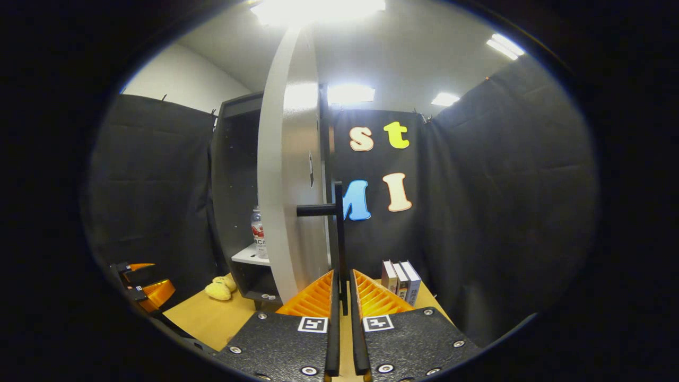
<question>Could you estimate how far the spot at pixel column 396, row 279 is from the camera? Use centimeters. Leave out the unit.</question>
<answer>52.8</answer>
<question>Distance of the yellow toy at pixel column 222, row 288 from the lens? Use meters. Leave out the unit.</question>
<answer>0.567</answer>
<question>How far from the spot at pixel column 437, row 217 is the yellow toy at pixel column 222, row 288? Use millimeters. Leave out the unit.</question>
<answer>1386</answer>
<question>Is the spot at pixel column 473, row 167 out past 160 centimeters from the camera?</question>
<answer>no</answer>
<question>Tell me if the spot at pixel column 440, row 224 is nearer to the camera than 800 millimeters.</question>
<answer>no</answer>
